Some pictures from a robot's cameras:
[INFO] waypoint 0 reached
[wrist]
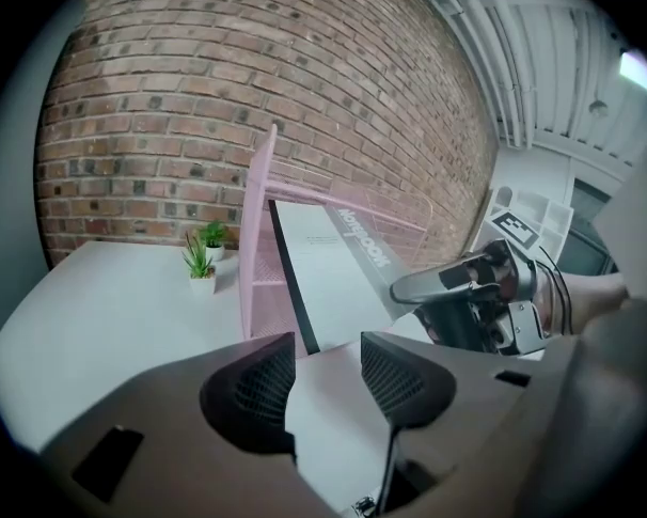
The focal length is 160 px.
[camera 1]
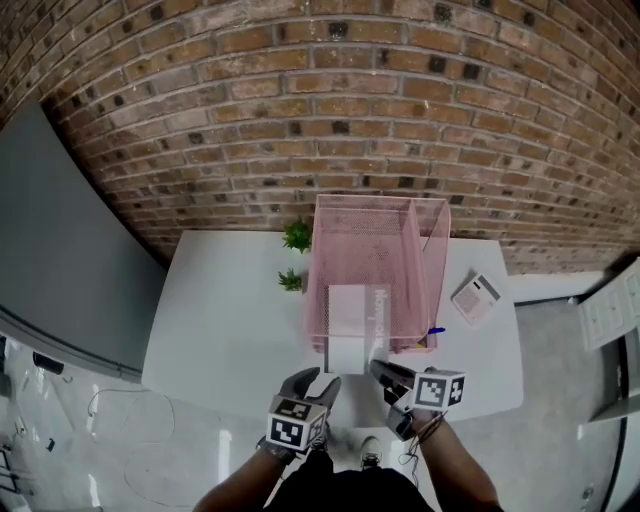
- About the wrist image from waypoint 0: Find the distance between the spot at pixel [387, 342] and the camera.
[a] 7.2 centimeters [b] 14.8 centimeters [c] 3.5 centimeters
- [a]
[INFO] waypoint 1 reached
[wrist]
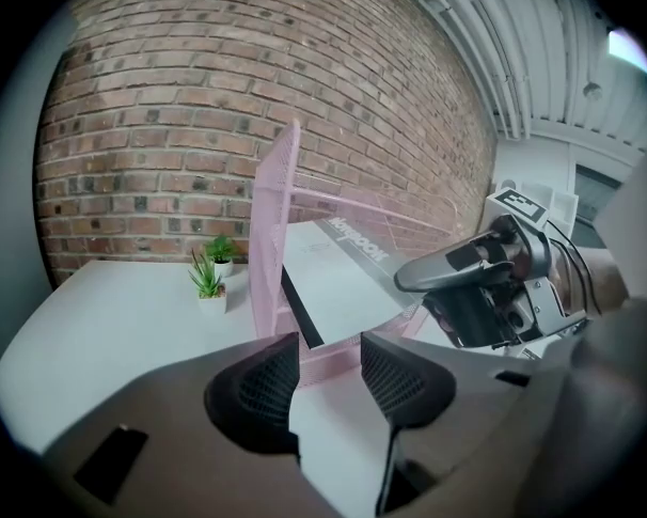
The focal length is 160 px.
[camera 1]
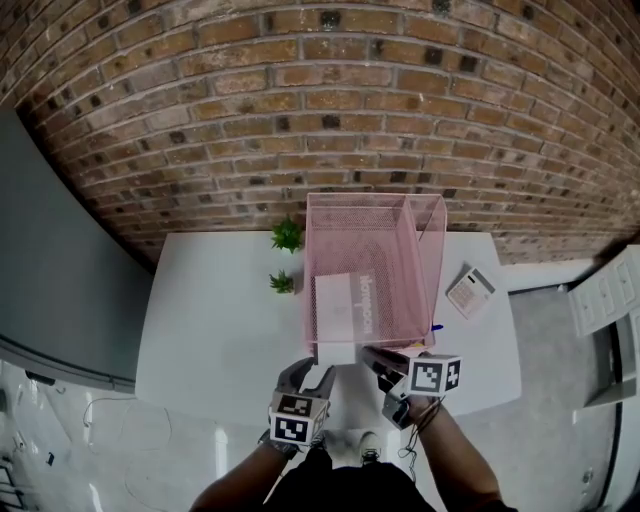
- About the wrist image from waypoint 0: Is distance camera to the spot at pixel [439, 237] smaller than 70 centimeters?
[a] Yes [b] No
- [b]
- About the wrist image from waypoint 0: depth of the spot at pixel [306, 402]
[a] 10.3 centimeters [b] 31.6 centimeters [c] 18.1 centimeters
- [c]
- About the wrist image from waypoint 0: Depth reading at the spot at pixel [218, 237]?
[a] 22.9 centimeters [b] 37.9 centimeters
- [b]
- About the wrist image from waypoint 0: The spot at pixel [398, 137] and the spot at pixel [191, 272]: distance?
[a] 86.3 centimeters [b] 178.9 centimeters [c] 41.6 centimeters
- [a]
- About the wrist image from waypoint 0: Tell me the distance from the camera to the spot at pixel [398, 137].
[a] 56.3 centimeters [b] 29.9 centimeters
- [a]
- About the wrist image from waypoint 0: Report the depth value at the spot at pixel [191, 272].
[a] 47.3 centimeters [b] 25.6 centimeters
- [b]
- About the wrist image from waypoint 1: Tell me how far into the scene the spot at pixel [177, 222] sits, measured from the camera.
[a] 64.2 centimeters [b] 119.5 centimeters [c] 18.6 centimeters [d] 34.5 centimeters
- [d]
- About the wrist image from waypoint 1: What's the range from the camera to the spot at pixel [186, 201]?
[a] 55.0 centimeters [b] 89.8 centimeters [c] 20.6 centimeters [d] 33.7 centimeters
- [d]
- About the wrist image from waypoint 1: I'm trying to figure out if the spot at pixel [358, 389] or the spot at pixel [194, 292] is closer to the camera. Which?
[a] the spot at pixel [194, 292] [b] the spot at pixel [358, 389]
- [b]
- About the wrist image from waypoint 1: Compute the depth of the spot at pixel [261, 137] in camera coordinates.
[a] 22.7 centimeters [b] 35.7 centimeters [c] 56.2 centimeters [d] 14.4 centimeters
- [b]
